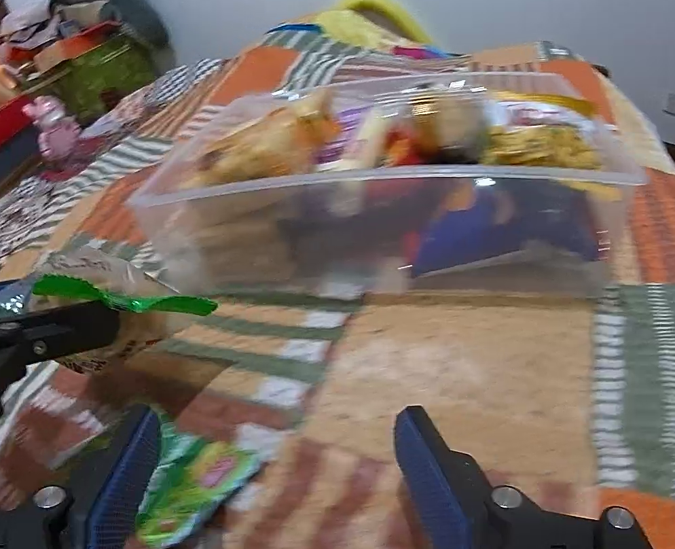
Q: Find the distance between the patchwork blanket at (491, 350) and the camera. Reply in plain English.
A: Relative to the camera, the patchwork blanket at (491, 350) sits at a depth of 174 millimetres.
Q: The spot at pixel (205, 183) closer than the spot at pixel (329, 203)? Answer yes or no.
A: no
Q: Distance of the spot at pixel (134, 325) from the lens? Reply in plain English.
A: The depth of the spot at pixel (134, 325) is 151 millimetres.
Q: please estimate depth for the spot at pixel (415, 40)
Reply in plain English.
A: Seen from the camera, the spot at pixel (415, 40) lies at a depth of 1368 millimetres.
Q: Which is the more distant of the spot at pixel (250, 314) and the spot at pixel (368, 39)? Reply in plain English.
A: Between the spot at pixel (250, 314) and the spot at pixel (368, 39), the more distant from the lens is the spot at pixel (368, 39).
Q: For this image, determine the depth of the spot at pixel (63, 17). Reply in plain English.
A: From the lens, the spot at pixel (63, 17) is about 1259 millimetres away.
